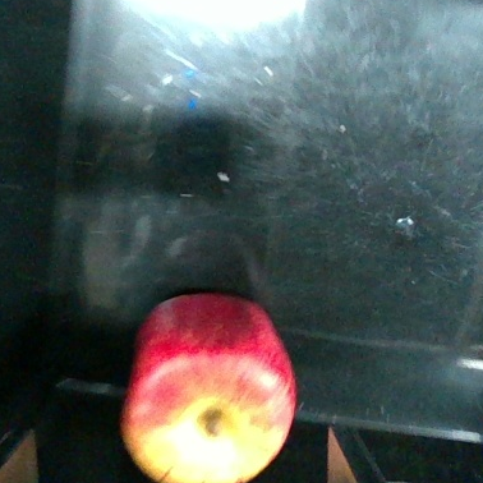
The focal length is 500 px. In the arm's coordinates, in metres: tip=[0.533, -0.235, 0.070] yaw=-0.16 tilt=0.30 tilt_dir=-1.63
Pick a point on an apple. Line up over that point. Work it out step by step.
Apple: pixel (210, 400)
Where the gripper would land: (186, 400)
Gap right in the picture ≈ 0.008 m
Gap up in the picture ≈ -0.001 m
Picture right, in the arm's axes = (cos(yaw), sin(yaw)) = (cos(-0.16), sin(-0.16)) = (0.987, -0.159)
Picture up, in the arm's axes = (-sin(yaw), cos(yaw)) = (0.159, 0.987)
Move = gap right · picture right + gap up · picture up = 0.008 · (0.987, -0.159) + (-0.001) · (0.159, 0.987) = (0.008, -0.002) m
Goal = tip + move = (0.533, -0.235) + (0.008, -0.002) = (0.541, -0.237) m
Length of the move = √(0.008² + (-0.002)²) = 0.008 m
Already lined up (within 0.02 m)? 0.008 < 0.02, so yes
